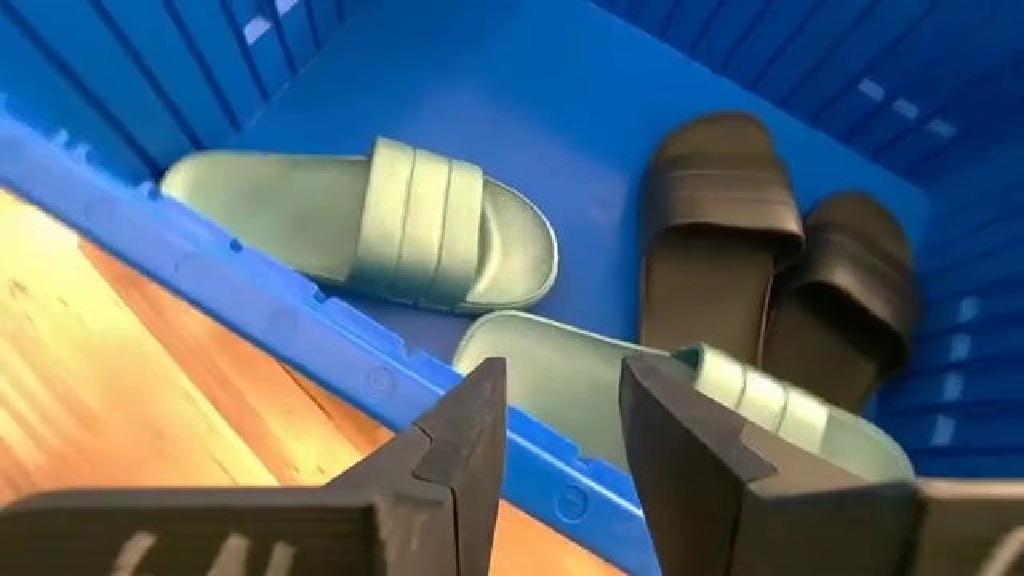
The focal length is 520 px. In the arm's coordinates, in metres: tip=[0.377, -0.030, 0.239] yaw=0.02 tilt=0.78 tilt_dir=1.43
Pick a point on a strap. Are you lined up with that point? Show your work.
Strap: pixel (418, 250)
Going straight down, the gripper lands at: (529, 419)
Offset right in the image ≈ -0.046 m
Offset up in the image ≈ 0.123 m
Image right, in the arm's axes = (cos(yaw), sin(yaw)) = (cos(0.02), sin(0.02)) = (1.000, 0.020)
Image up, in the arm's axes = (-sin(yaw), cos(yaw)) = (-0.020, 1.000)
Move = offset right * image right + offset up * image up = -0.046 * (1.000, 0.020) + 0.123 * (-0.020, 1.000) = (-0.048, 0.122) m
Target = tip + move = (0.377, -0.030) + (-0.048, 0.122) = (0.329, 0.092) m
Length of the move = sqrt((-0.048)^2 + 0.122^2) = 0.131 m
Lined up (within 0.02 m)? 0.131 >= 0.02, so no
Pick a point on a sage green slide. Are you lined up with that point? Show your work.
Sage green slide: pixel (392, 223)
Going straight down, the gripper lands at: (529, 419)
Offset right in the image ≈ -0.061 m
Offset up in the image ≈ 0.136 m
Image right, in the arm's axes = (cos(yaw), sin(yaw)) = (cos(0.02), sin(0.02)) = (1.000, 0.020)
Image up, in the arm's axes = (-sin(yaw), cos(yaw)) = (-0.020, 1.000)
Move = offset right * image right + offset up * image up = -0.061 * (1.000, 0.020) + 0.136 * (-0.020, 1.000) = (-0.064, 0.135) m
Target = tip + move = (0.377, -0.030) + (-0.064, 0.135) = (0.313, 0.105) m
Length of the move = sqrt((-0.064)^2 + 0.135^2) = 0.149 m
Lined up (within 0.02 m)? 0.149 >= 0.02, so no
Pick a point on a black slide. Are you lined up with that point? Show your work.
Black slide: pixel (720, 224)
Going straight down, the gripper lands at: (529, 419)
Offset right in the image ≈ 0.152 m
Offset up in the image ≈ 0.154 m
Image right, in the arm's axes = (cos(yaw), sin(yaw)) = (cos(0.02), sin(0.02)) = (1.000, 0.020)
Image up, in the arm's axes = (-sin(yaw), cos(yaw)) = (-0.020, 1.000)
Move = offset right * image right + offset up * image up = 0.152 * (1.000, 0.020) + 0.154 * (-0.020, 1.000) = (0.149, 0.157) m
Target = tip + move = (0.377, -0.030) + (0.149, 0.157) = (0.526, 0.127) m
Length of the move = sqrt(0.149^2 + 0.157^2) = 0.216 m
Lined up (within 0.02 m)? 0.216 >= 0.02, so no
